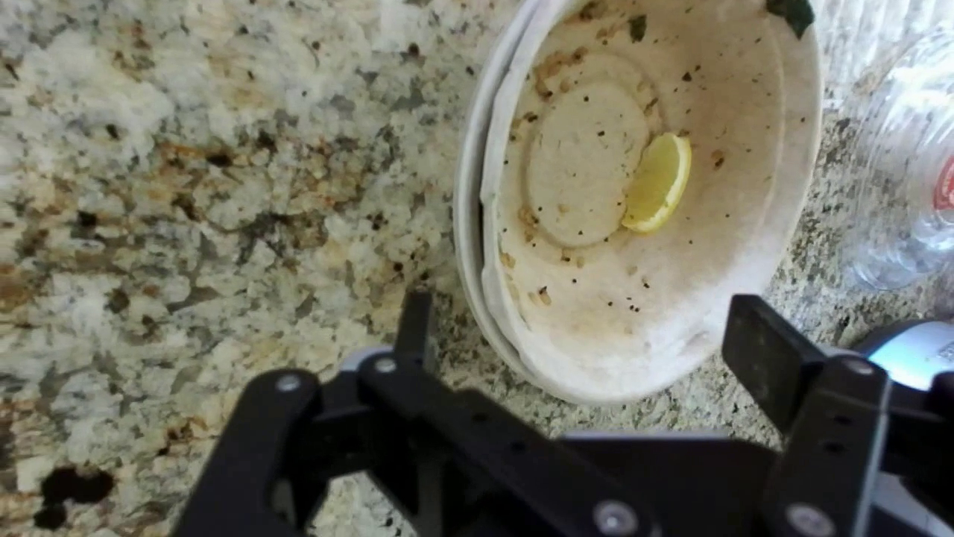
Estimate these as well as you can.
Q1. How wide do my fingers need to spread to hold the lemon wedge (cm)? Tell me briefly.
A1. About 2.7 centimeters, judging by the image.

